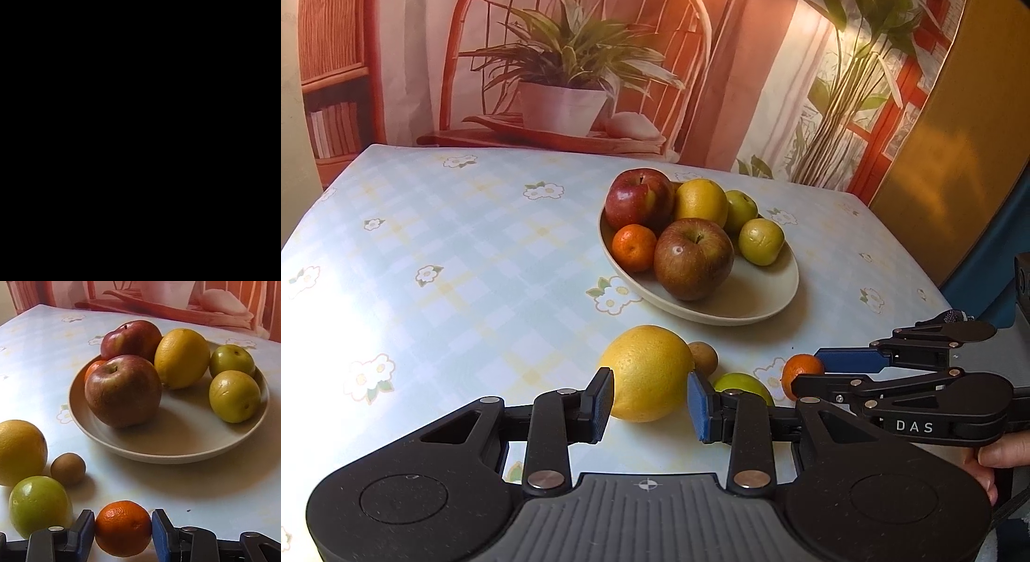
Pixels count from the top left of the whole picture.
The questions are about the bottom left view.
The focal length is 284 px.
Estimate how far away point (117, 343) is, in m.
0.278
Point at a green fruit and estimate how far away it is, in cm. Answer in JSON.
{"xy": [38, 506], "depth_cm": 17.5}
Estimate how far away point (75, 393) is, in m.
0.281
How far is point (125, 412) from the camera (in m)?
0.232
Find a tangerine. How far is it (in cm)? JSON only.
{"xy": [123, 527], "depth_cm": 13.5}
